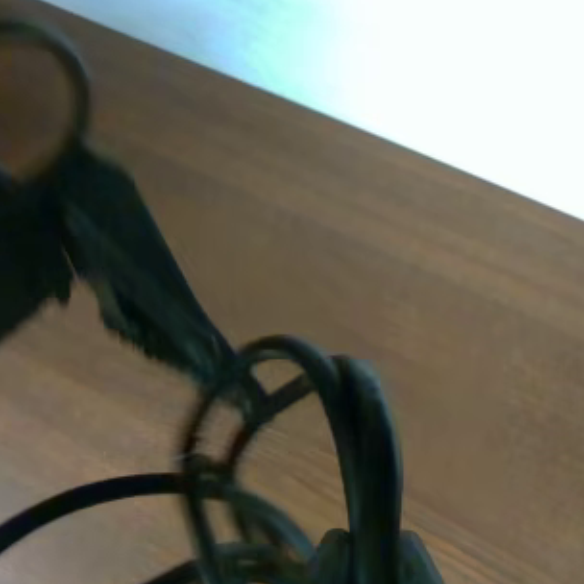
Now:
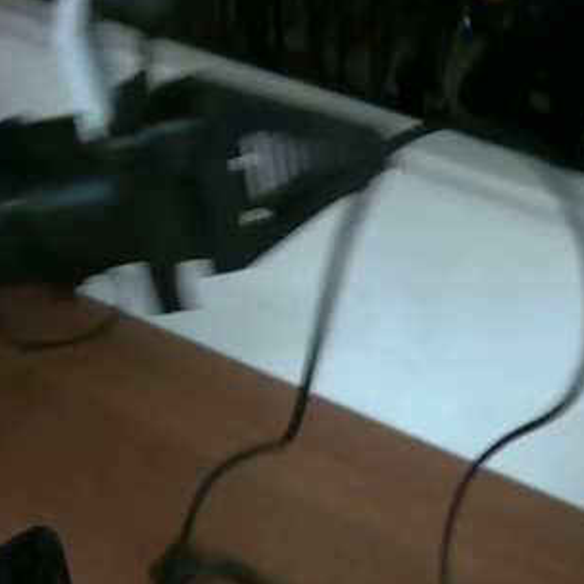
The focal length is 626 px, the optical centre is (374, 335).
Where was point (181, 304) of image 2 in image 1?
moved
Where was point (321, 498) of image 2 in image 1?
[463, 279]
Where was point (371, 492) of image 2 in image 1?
[517, 273]
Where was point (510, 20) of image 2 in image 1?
out of view
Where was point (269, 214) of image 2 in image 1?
moved
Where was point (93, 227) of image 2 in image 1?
moved
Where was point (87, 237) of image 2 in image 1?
moved
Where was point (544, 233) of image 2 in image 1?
out of view
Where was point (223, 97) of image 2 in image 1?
moved
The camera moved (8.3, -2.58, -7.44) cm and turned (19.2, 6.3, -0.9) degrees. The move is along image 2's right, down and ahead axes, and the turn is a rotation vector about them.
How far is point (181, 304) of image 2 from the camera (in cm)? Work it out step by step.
Match in image 1: it moved, so can't triangulate
Depth ≈ 20.9 cm
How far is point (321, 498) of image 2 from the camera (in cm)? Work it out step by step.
Match in image 1: (463, 279)
Lens distortion: small
Without the rotation = (463, 279) rotated by (-19.2, -6.3, 0.9) degrees = (394, 493)
Parallax in x = 394 - 321 = 73 px
Pixels from centre = 394 - 374 = 20 px
Depth = (focal length * move right - pixels from centre * move ahead) / parallax = (626 * 8.3 - 20 * (-7.44)) / 73 = (5195.8 - (-148.8)) / 73 = 5344.6 / 73 = 73.2 cm
